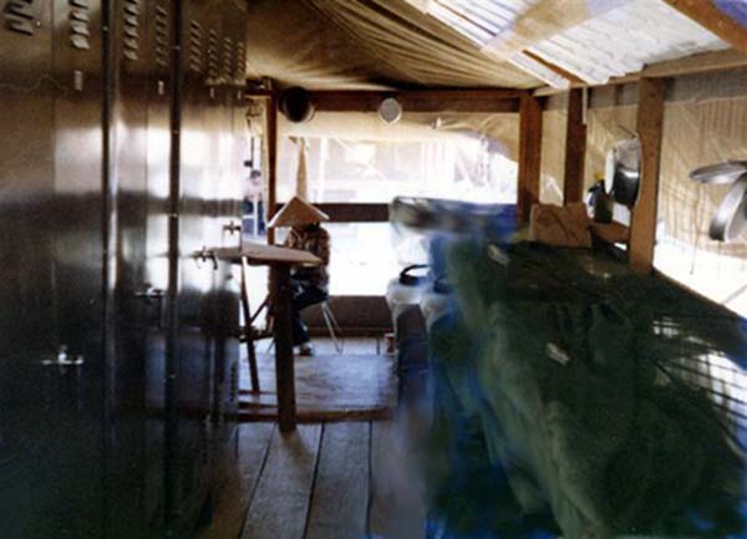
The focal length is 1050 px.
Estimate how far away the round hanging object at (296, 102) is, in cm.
791.8
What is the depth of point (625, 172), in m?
3.814
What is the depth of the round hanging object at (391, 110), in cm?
784.8
